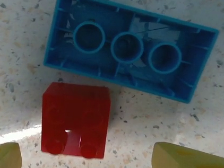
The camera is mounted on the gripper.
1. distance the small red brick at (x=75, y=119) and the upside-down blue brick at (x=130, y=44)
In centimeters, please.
4.3
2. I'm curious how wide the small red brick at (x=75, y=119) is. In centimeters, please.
3.1
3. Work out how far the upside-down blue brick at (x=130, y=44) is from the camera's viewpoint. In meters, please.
0.096
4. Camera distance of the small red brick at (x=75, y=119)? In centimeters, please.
9.6
